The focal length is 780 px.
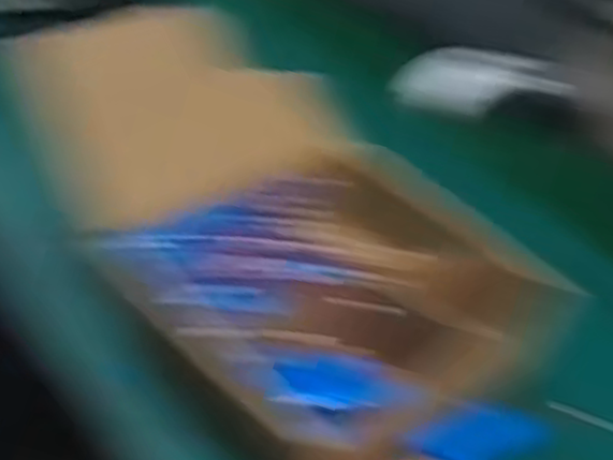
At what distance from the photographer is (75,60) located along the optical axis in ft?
1.676

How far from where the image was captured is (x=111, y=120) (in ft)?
1.759

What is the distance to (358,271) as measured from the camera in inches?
18.53

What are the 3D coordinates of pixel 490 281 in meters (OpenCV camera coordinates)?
(0.110, 0.031, 0.469)

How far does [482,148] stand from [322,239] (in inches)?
35.68

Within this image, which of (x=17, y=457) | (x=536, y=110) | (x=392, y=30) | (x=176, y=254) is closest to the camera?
(x=176, y=254)

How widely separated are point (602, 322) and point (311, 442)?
0.275 m

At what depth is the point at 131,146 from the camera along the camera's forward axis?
0.549 meters

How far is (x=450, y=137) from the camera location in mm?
1354

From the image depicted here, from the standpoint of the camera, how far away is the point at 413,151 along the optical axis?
1.379 m

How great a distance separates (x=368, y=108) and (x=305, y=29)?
175mm

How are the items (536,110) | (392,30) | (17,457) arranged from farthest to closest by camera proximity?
(392,30) > (536,110) > (17,457)

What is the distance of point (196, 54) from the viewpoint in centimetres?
55.8

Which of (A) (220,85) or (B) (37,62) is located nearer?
(B) (37,62)

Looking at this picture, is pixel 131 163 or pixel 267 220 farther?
pixel 131 163

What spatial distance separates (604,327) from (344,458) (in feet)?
0.856

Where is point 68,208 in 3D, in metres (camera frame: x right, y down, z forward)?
(-0.162, -0.014, 0.532)

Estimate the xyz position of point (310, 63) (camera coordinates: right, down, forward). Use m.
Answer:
(0.007, -0.274, 1.307)

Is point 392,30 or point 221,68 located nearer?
point 221,68

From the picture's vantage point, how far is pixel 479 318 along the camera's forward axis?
1.542 feet

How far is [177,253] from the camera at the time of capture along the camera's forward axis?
461 millimetres

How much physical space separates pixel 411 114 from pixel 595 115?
0.292 m

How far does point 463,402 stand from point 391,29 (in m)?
1.051
